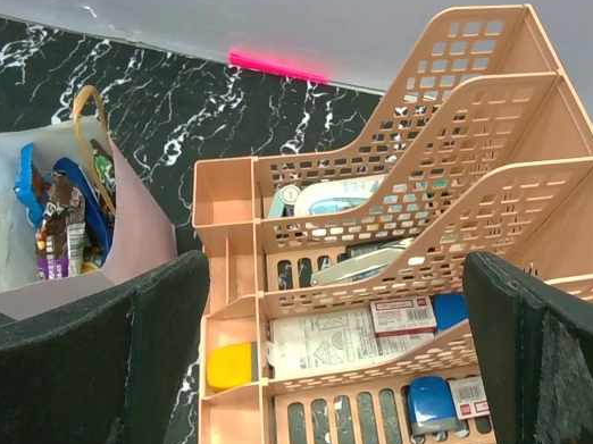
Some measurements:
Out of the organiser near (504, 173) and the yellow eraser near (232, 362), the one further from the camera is the yellow eraser.
